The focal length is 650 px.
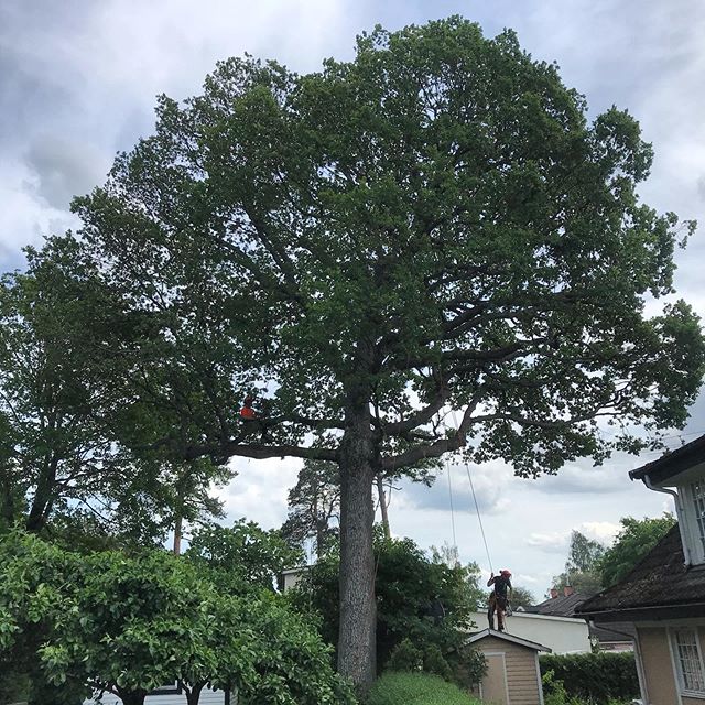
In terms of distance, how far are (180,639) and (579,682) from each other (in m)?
23.4

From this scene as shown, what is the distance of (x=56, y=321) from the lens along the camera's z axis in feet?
47.3

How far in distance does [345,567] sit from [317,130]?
30.6ft

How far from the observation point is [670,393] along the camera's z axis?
14.4 m

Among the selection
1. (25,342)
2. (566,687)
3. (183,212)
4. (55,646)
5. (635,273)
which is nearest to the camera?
(55,646)

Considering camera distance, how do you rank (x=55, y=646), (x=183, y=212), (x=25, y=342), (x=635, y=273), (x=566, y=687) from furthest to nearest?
(x=566, y=687)
(x=25, y=342)
(x=183, y=212)
(x=635, y=273)
(x=55, y=646)

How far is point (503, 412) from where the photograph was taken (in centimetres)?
1594

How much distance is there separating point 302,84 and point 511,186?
203 inches

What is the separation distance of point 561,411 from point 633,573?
4.79 meters

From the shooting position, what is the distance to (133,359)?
14711 mm

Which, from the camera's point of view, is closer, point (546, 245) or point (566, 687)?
point (546, 245)

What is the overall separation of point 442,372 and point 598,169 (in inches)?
212

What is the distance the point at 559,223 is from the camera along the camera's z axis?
13.5 meters

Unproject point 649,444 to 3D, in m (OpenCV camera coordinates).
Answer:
(6.93, 2.15, 15.20)

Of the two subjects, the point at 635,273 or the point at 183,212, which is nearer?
the point at 635,273

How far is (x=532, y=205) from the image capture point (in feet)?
41.7

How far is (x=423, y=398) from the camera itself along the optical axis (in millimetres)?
15594

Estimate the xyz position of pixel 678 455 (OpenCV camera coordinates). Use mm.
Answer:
(5259, 1664, 10523)

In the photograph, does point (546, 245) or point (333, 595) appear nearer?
point (546, 245)

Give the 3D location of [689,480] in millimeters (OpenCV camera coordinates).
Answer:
(5736, 2187, 11102)

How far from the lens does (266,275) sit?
15.0 metres

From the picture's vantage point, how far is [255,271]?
1498cm

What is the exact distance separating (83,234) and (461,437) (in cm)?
1019
